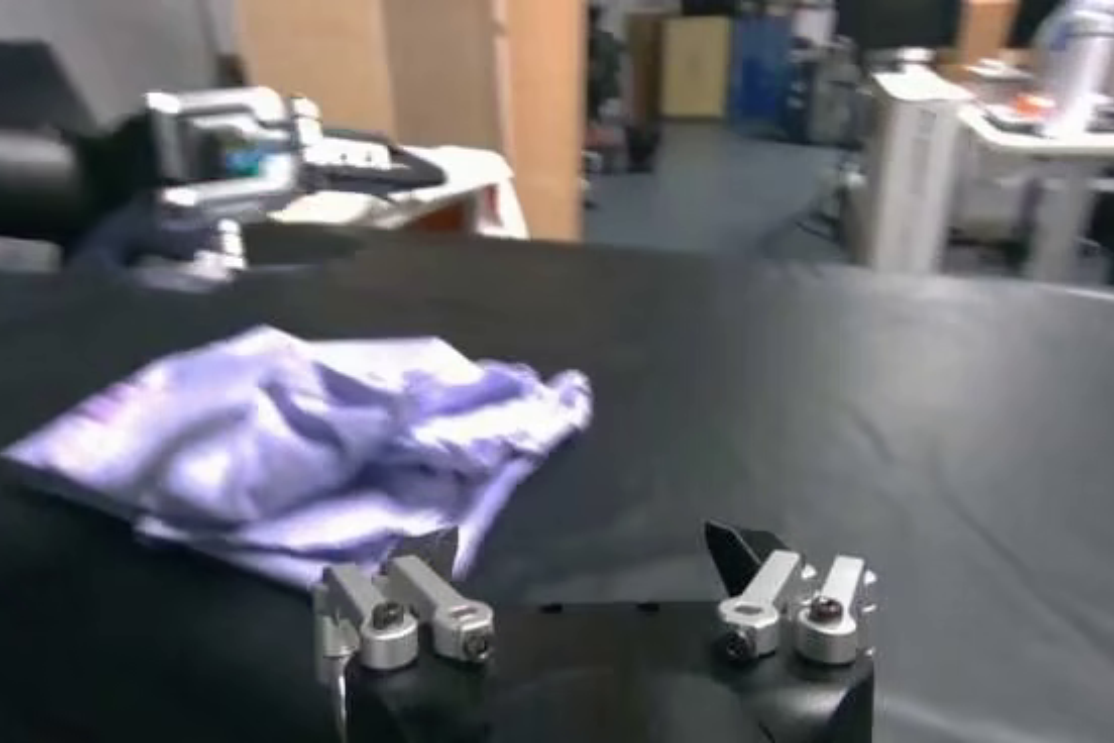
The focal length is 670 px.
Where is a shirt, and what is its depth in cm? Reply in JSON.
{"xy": [297, 447], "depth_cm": 30.7}
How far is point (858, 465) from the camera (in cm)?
36.9
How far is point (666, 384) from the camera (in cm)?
46.3
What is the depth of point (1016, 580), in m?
0.29
